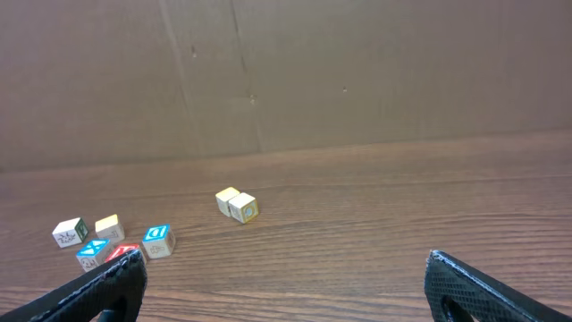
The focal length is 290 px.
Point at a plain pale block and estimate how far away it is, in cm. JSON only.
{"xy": [70, 232], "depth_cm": 43.4}
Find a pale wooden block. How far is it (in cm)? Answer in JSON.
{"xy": [92, 255], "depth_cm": 36.8}
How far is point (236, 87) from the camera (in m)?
0.609
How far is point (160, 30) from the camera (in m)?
0.581
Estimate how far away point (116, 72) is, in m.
0.634
